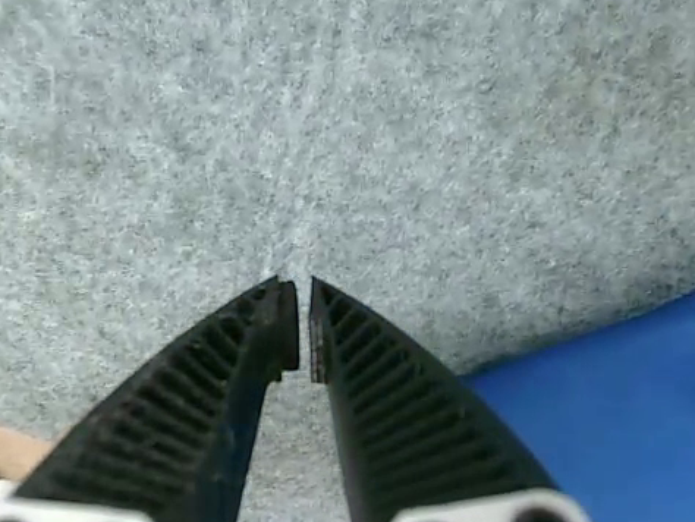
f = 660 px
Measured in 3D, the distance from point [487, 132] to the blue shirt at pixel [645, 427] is 10.8 cm.
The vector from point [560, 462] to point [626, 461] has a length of 2.2 cm.
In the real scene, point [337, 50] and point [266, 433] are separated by 13.5 cm, point to point.
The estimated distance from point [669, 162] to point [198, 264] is 14.2 cm.
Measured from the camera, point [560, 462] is 21.9 cm away.
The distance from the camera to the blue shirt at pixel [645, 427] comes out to 21.9 cm.
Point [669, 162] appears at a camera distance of 19.5 cm.
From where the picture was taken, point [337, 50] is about 17.7 cm away.
